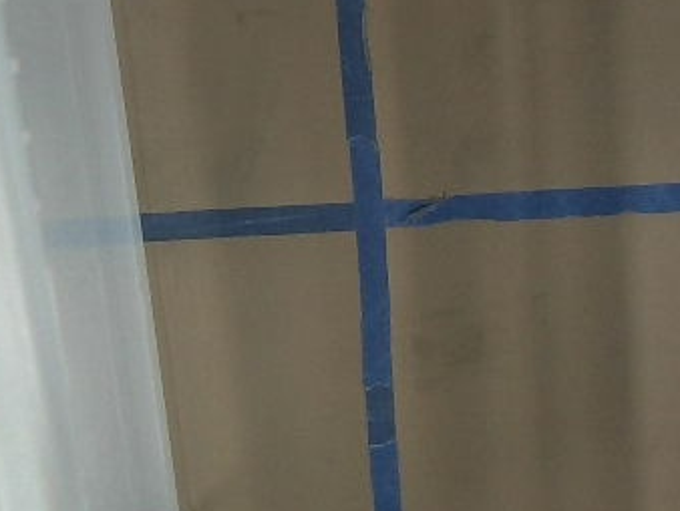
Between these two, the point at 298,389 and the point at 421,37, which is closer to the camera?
the point at 421,37

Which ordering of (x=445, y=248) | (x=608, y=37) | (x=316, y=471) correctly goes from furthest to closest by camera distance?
(x=316, y=471) > (x=445, y=248) > (x=608, y=37)

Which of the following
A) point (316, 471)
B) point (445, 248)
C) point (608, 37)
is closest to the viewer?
point (608, 37)

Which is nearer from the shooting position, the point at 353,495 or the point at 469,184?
the point at 469,184

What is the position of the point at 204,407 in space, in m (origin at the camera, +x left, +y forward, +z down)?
(0.048, 0.339, 0.054)

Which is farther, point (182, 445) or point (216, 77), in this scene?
point (182, 445)

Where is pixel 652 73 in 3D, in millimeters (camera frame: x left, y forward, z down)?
(-101, 294, -59)

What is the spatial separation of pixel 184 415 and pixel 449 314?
10.1 centimetres

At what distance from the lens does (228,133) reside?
31.1 centimetres

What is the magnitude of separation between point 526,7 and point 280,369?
0.489 feet

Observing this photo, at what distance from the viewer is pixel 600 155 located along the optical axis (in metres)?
0.303

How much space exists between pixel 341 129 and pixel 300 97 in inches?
0.66

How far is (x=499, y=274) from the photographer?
0.317m

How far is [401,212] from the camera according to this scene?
31.4 centimetres

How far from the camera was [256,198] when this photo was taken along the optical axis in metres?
0.316

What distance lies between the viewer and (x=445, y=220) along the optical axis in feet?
1.028

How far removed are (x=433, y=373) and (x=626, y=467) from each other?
7.8cm

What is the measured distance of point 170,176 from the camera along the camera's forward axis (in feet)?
1.038

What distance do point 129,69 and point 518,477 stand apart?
0.195 m

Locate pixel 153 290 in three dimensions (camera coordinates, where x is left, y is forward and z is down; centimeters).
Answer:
(6.4, 32.8, 1.2)

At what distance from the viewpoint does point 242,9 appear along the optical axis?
0.300 m

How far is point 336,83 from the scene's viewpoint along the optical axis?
30.4 cm

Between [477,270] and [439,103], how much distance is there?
2.31 inches
